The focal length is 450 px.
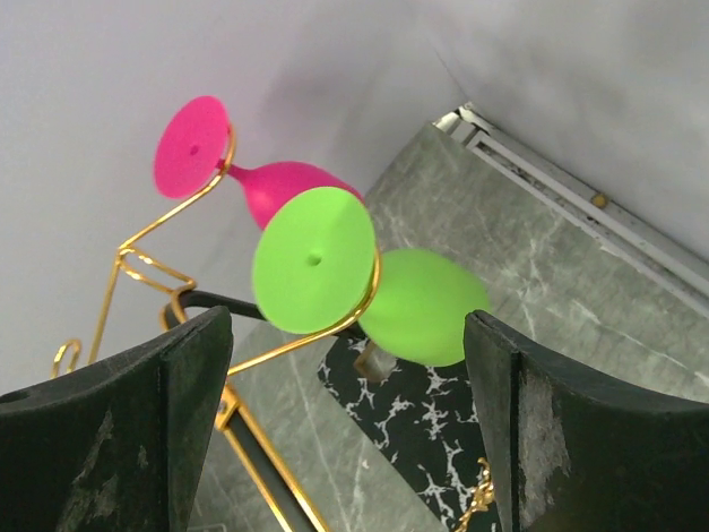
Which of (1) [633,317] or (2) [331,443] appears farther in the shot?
(2) [331,443]

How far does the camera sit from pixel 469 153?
520 mm

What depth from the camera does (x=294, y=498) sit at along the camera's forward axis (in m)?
0.206

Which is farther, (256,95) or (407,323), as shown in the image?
(256,95)

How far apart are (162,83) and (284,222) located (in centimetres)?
21.9

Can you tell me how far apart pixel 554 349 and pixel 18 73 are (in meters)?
0.486

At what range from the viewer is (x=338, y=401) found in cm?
51.2

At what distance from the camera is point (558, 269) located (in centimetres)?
43.0

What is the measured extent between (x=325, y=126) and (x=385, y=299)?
0.286 m

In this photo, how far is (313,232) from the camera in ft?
0.745

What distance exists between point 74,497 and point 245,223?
457 millimetres

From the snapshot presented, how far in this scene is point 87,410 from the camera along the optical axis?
0.074 m

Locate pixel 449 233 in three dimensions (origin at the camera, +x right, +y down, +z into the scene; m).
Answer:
(0.109, -0.037, 0.508)

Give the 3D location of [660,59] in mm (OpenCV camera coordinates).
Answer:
(153, -103, 215)

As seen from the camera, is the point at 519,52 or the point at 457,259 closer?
the point at 519,52

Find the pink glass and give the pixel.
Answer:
(277,188)

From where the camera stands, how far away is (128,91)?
0.359 metres

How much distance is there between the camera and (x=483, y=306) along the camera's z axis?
1.046 ft
